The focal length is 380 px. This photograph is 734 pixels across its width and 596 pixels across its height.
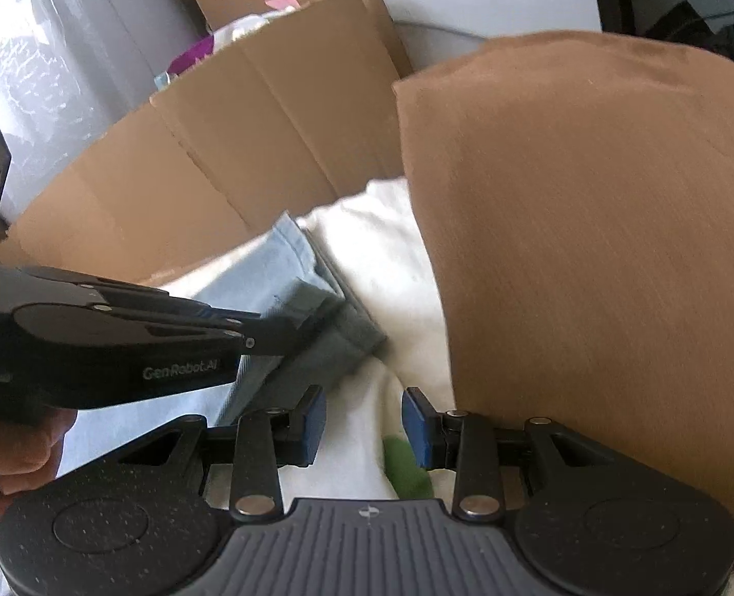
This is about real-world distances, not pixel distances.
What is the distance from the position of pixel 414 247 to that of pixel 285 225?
0.447 ft

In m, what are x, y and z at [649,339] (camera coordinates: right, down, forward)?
(0.090, 0.013, 0.097)

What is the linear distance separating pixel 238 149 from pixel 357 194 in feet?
0.435

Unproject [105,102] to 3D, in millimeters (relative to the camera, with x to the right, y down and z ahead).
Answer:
(-366, -276, 389)

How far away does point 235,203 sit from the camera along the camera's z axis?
0.411m

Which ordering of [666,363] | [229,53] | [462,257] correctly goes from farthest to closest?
[229,53] > [462,257] > [666,363]

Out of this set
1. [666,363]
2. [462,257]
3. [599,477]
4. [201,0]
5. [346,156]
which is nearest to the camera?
[599,477]

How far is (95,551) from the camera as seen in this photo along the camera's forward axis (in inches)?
1.41

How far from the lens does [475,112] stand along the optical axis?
161 mm

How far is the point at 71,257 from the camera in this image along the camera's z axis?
1.699 feet

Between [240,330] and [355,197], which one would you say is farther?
[355,197]

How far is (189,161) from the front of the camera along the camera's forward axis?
0.369 metres

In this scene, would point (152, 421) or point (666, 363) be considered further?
point (152, 421)

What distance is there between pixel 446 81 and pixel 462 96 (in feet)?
0.114

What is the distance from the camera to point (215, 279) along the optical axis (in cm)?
36.6

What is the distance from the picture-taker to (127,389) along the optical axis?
0.301 feet

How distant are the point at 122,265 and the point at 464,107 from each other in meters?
0.558

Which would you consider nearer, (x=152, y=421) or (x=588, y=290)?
(x=588, y=290)

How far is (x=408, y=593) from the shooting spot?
0.038 meters

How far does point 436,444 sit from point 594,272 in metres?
0.076

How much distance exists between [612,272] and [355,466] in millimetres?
158

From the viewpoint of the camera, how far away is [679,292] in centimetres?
9.5

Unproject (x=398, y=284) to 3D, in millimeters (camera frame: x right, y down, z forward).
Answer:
(22, -10, 278)
